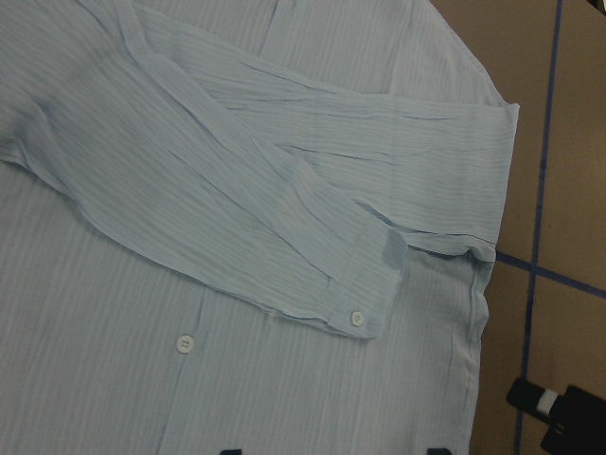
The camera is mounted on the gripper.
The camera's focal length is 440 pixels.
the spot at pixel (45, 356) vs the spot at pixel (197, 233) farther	The spot at pixel (197, 233)
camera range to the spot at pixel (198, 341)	328 mm
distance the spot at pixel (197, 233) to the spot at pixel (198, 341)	81 mm
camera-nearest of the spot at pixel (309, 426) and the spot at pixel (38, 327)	The spot at pixel (38, 327)
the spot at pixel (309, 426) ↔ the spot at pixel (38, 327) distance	216 mm
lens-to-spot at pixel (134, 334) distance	308 mm
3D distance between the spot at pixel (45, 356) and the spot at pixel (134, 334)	55 mm
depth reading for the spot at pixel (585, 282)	552 mm
